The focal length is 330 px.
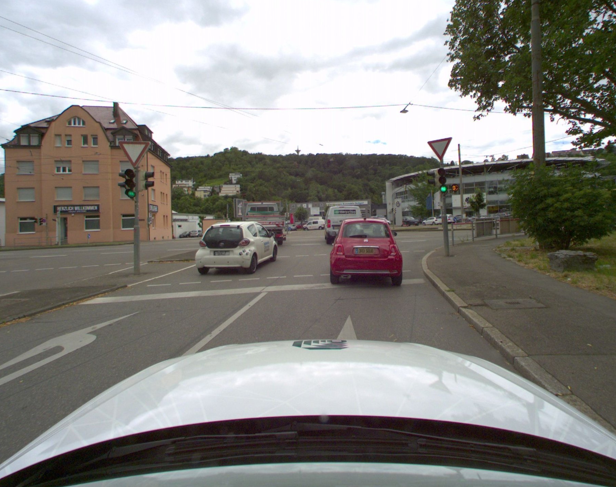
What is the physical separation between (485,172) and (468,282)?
7815 centimetres

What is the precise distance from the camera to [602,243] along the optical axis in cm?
1090

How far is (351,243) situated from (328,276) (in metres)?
1.61

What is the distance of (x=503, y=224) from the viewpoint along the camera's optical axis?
1792 cm

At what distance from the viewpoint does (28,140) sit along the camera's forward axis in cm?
3927

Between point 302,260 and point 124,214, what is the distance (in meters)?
38.0

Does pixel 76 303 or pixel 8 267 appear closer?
pixel 76 303

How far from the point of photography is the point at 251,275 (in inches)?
347

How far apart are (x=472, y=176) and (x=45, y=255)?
3088 inches

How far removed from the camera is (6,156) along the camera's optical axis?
3885 cm

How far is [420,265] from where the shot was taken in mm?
10185

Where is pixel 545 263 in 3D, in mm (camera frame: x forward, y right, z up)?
(7776, 5630, -451)

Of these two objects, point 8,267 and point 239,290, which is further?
point 8,267

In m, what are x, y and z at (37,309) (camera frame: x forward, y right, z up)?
(5.92, -4.64, -1.09)

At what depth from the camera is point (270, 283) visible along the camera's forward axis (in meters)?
7.87

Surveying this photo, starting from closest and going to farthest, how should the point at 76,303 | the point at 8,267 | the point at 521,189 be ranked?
the point at 76,303 < the point at 521,189 < the point at 8,267

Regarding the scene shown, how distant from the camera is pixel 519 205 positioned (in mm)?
9878

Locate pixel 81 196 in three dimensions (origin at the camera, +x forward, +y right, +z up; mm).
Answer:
(40274, -27353, 5675)

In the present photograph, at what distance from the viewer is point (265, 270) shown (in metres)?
9.76

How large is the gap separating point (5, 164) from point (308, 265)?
46.4 m

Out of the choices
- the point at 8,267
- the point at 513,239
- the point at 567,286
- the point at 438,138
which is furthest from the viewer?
the point at 513,239

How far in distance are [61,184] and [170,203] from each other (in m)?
16.4
